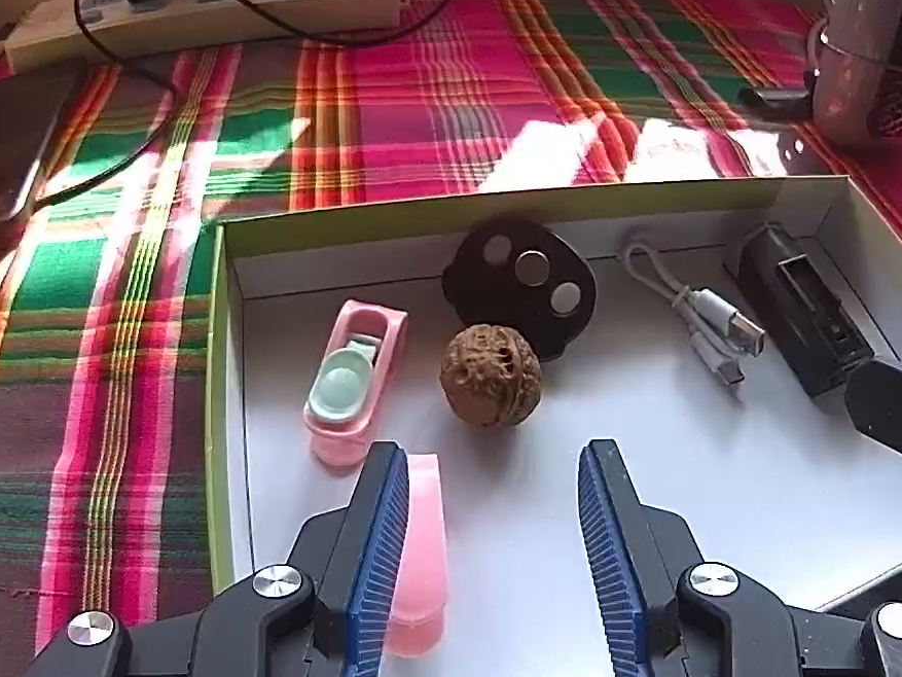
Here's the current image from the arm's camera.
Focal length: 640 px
1. For moving the white box at (839, 217) to the pink case at (353, 380), state the direction in the image: up or down.
down
2. The walnut doesn't move. Which direction in the frame, up or down, does the white box at (839, 217) have to travel to reach it?
down
3. Is the walnut narrow enough for fingers limited to a 4.8 cm opening?
yes
4. Getting the pink case at (353, 380) to the walnut means moving it which way on screen, right or left?
right
